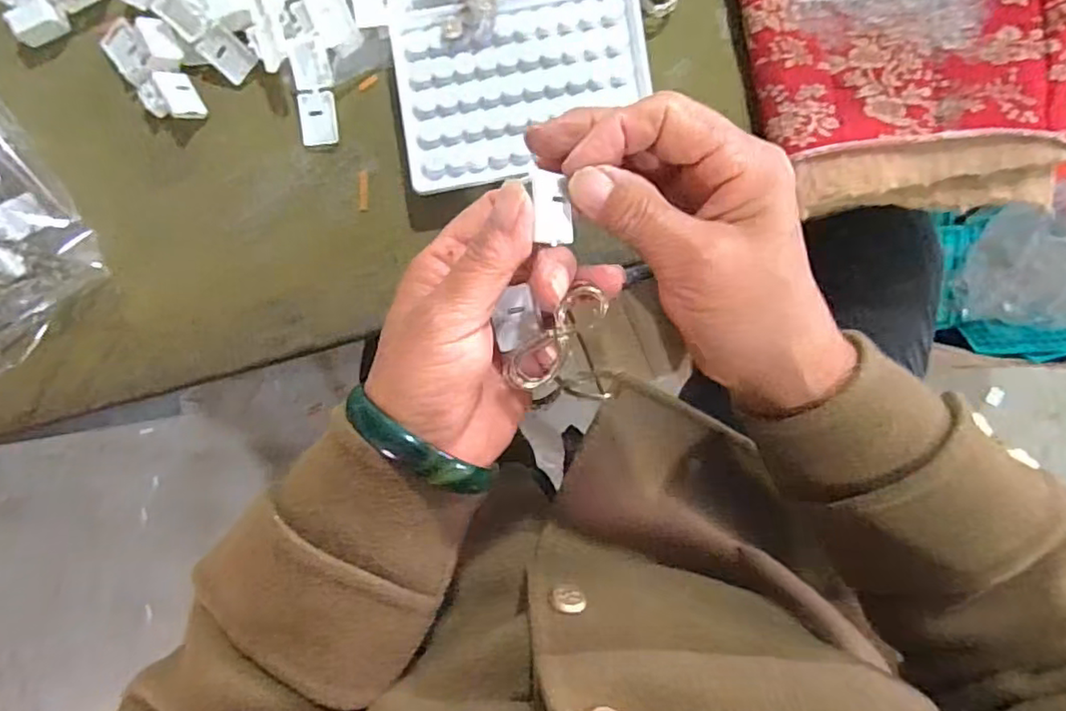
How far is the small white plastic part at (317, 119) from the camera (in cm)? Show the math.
Edges: (314, 90), (322, 148)
Real size ≈ 3.2 cm
Size in the image = sqrt((322 - 314)^2 + (148 - 90)^2) = 59 px
Focal length ≈ 620 px
Distance = focal length * real size / size in the image = 620 * 3.2 / 59 = 33.6 cm
